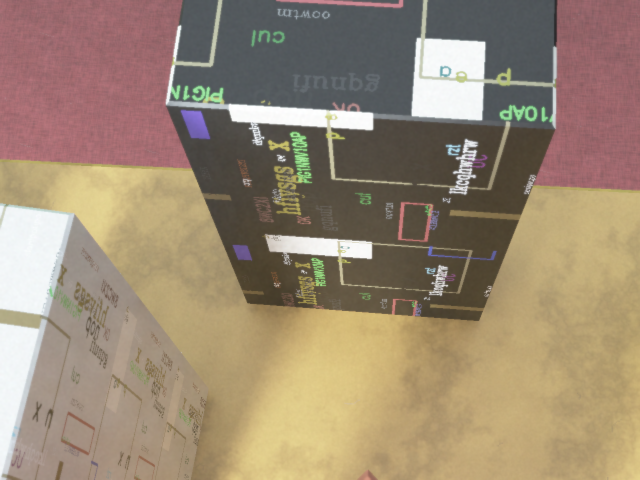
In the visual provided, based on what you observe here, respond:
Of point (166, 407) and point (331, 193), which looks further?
point (166, 407)

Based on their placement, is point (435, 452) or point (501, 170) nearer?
point (501, 170)

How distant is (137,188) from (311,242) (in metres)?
0.119

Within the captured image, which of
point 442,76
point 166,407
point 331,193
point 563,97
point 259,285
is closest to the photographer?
point 442,76

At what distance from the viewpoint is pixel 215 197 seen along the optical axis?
11.06 inches

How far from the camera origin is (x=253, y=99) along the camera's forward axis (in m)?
0.228

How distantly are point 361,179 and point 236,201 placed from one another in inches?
1.65

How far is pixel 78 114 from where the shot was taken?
139.7cm

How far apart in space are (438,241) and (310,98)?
8.7 centimetres

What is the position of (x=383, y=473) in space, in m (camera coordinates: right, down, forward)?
(0.023, 0.085, 0.360)

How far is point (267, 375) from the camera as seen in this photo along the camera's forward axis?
374mm

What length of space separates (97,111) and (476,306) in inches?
44.11

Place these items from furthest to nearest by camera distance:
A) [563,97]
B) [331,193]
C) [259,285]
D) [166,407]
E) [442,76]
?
[563,97]
[259,285]
[166,407]
[331,193]
[442,76]

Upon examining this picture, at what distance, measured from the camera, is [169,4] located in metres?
1.451

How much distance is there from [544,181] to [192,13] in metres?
1.143

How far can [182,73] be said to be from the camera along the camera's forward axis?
23.1 cm

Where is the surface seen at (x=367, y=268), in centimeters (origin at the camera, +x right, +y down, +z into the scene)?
(1.6, 0.9, 32.9)

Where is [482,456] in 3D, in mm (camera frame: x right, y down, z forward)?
(59, 79, 361)

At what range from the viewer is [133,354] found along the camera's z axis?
0.262m

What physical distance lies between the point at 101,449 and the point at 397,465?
5.74 inches

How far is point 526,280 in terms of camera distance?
15.05 inches

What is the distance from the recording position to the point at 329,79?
228 millimetres

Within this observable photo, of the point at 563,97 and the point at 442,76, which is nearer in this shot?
the point at 442,76
